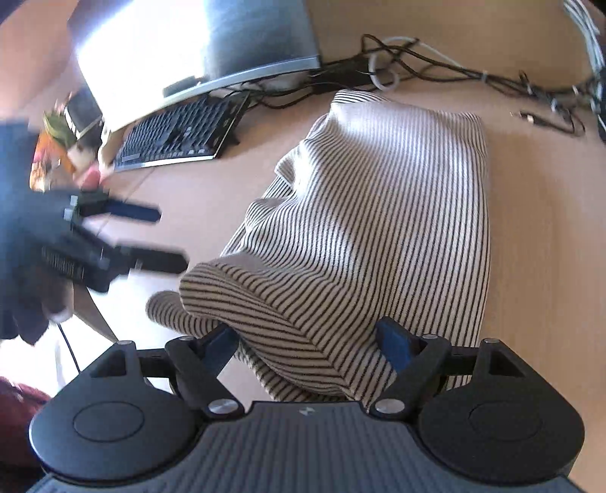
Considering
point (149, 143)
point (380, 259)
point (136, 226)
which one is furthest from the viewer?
point (149, 143)

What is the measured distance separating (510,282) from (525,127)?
0.233 metres

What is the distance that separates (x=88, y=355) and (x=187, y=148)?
0.343 m

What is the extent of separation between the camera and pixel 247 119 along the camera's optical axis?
44.6 cm

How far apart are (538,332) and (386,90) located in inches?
15.21

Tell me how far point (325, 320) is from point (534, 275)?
157 millimetres

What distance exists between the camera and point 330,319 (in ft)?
0.471

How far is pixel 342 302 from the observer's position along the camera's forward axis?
0.150 m

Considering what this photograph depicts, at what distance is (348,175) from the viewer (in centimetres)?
19.9

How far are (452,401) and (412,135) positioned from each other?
21.2 cm

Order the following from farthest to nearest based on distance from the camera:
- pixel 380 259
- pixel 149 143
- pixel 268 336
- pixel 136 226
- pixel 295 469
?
pixel 149 143 > pixel 136 226 > pixel 380 259 > pixel 268 336 > pixel 295 469

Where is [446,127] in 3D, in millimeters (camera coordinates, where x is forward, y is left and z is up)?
(204, -122, 120)

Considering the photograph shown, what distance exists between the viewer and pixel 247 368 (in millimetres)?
189

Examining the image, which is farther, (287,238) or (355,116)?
(355,116)

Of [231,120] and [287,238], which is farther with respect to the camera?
[231,120]

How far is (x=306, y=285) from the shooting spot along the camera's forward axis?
158 millimetres

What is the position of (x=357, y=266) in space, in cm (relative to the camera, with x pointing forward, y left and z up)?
(16.0, -2.9, -0.1)

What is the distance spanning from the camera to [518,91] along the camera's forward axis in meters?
0.273

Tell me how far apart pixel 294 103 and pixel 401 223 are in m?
0.363

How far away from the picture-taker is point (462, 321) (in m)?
0.136

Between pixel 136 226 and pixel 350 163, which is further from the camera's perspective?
pixel 136 226

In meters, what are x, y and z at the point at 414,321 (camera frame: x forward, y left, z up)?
(0.142, -0.058, -0.031)

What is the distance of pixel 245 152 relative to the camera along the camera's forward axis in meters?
0.370
